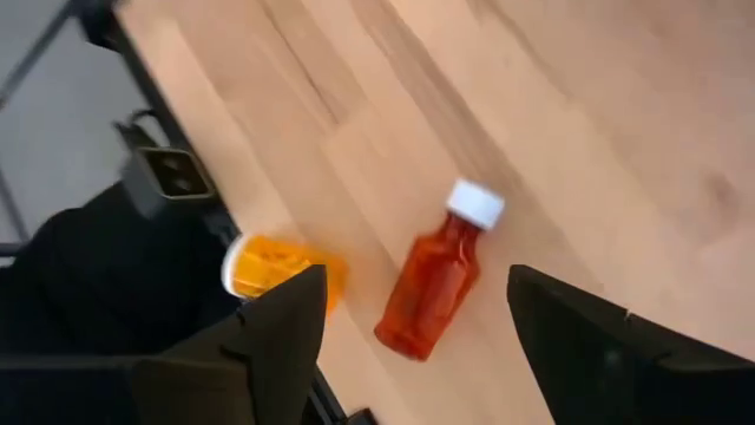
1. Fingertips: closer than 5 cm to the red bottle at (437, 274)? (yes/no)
no
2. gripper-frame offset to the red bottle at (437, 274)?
2.1 cm to the right, 5.2 cm down, 9.5 cm forward
